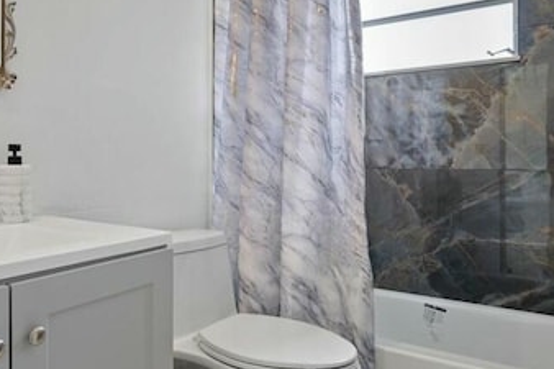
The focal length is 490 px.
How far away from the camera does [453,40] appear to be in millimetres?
2482

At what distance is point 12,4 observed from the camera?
1266 mm

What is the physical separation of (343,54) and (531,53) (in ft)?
3.16

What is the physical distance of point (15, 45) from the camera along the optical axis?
1.29 m

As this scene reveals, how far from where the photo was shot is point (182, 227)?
1.98 metres

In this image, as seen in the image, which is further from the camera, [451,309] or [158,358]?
[451,309]

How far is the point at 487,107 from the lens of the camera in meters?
2.38

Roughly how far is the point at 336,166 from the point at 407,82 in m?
0.91

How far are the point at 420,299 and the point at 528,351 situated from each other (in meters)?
0.45

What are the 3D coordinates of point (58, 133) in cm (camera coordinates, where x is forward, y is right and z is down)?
(143, -67, -16)

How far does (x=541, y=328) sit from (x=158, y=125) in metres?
1.74

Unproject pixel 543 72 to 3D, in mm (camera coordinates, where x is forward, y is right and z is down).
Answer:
(2269, 1130, -487)

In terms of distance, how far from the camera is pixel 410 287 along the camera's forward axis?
8.46 ft

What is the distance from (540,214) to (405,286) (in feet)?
2.24

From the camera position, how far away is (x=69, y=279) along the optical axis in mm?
868

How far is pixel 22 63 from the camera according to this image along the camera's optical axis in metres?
1.32

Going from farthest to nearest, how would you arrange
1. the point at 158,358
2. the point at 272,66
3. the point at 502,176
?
the point at 502,176
the point at 272,66
the point at 158,358

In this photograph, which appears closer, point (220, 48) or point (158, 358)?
point (158, 358)

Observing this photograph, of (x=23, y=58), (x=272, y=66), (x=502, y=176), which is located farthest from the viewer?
(x=502, y=176)

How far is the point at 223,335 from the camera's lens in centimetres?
161

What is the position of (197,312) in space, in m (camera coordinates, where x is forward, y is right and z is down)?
(1.73, -0.28, 0.44)

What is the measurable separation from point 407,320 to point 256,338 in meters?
1.09

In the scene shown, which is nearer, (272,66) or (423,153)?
(272,66)
